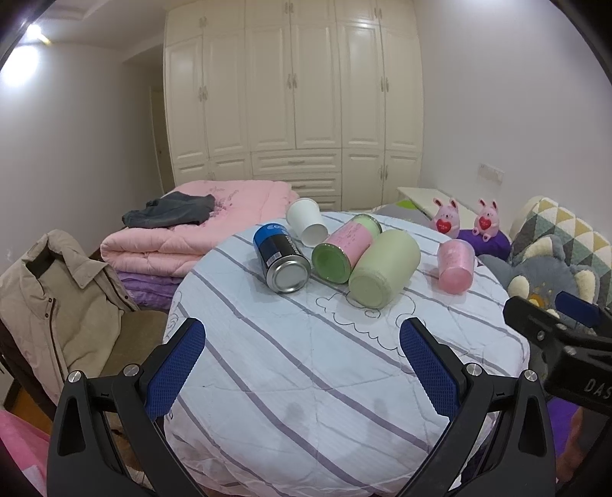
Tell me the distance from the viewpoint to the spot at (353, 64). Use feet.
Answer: 4.9
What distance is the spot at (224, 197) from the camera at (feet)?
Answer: 4.1
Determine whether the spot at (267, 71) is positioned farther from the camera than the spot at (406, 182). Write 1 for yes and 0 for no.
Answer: 0
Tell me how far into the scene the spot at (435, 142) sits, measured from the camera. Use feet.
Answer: 5.4
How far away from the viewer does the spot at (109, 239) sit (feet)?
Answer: 2.9
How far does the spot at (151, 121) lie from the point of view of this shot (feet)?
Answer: 8.8
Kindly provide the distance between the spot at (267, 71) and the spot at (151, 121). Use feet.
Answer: 7.8
